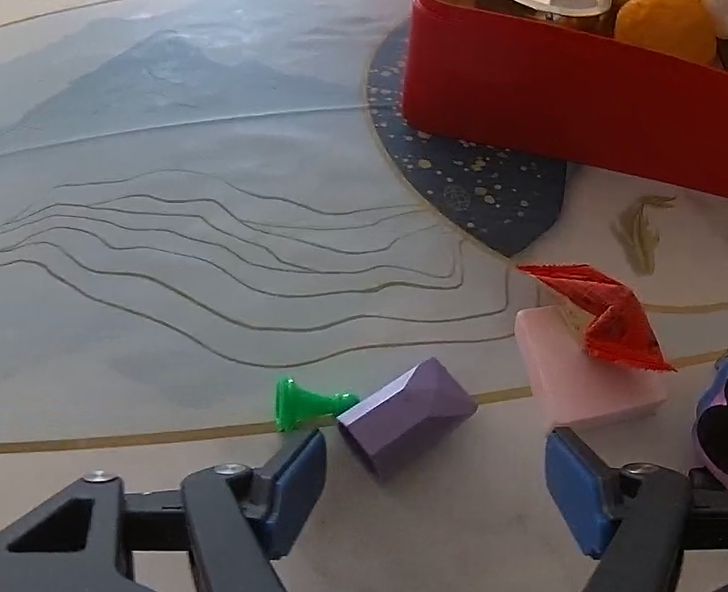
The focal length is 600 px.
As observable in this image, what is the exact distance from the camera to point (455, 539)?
158mm

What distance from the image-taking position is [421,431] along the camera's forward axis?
16.8 centimetres

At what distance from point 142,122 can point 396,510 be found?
0.659 ft

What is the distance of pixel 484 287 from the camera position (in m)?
0.207

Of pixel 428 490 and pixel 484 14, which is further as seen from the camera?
pixel 484 14

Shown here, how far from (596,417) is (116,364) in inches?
6.10

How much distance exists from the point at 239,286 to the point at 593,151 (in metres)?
0.157

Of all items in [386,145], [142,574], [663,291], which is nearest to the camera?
[142,574]

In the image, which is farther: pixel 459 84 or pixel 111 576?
pixel 459 84

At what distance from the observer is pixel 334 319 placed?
7.81 inches

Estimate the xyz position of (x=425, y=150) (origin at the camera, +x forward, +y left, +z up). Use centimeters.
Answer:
(24.6, -2.5, 6.1)

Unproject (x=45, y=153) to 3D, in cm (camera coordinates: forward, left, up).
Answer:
(24.4, 14.9, 6.5)

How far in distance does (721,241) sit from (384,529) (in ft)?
0.608

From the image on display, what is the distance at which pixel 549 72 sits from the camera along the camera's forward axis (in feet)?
0.698

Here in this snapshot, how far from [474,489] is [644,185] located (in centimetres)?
15.9

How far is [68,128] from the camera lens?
0.830 ft

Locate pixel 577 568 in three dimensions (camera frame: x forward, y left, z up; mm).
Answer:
(152, -60, -79)

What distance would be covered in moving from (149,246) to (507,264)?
0.133 metres

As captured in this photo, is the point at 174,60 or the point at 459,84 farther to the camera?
the point at 174,60

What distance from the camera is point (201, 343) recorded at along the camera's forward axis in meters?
0.192

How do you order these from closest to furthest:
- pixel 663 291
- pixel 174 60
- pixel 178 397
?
pixel 178 397 < pixel 663 291 < pixel 174 60

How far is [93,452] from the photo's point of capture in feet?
0.555

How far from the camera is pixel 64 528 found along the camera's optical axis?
0.082 meters
